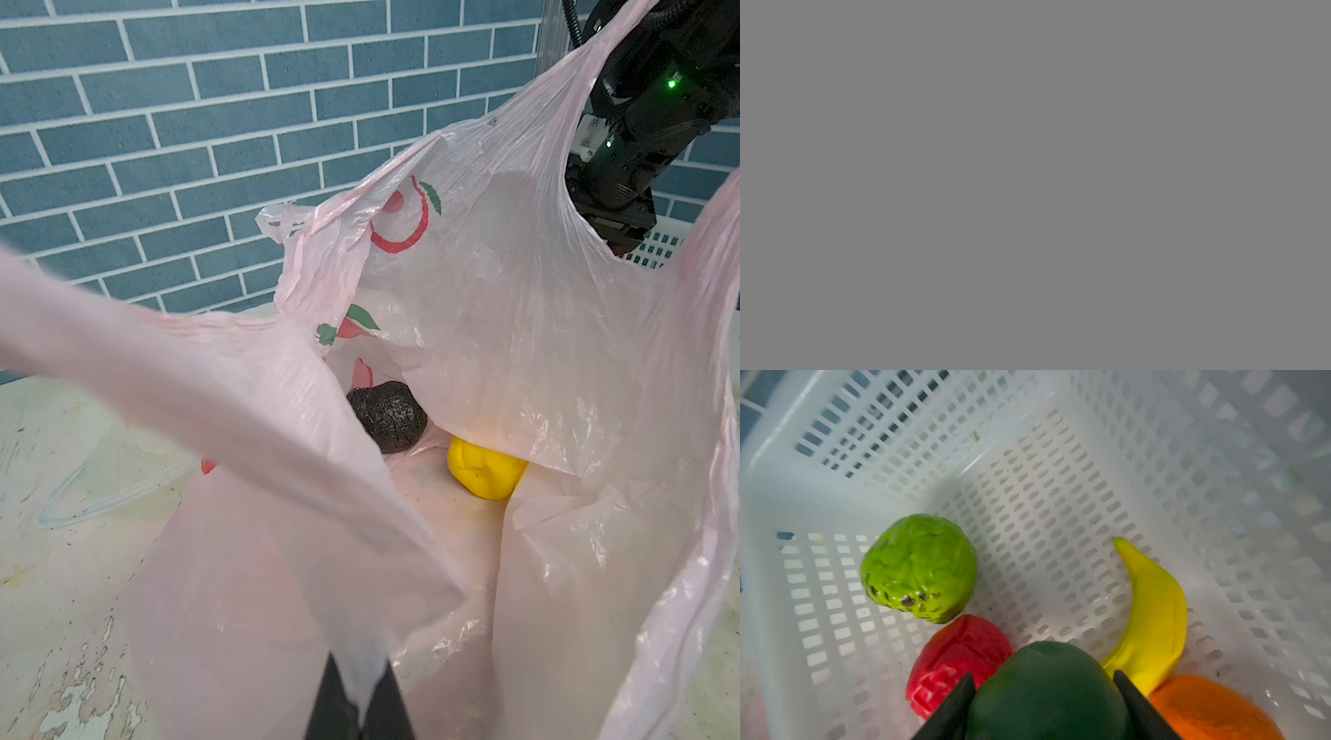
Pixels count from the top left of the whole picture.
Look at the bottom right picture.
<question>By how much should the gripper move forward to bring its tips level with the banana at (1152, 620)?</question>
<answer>I'd say 3.6 centimeters.</answer>
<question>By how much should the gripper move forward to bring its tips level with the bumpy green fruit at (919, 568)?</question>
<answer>I'd say 5.5 centimeters.</answer>
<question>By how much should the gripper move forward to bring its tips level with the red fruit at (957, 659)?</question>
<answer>I'd say 2.2 centimeters.</answer>
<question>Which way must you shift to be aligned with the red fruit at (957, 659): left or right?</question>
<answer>I'm going with left.</answer>
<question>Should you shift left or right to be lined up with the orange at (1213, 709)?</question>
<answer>Right, no doubt.</answer>
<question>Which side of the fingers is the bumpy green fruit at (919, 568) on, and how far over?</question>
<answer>7.7 centimeters left or so.</answer>
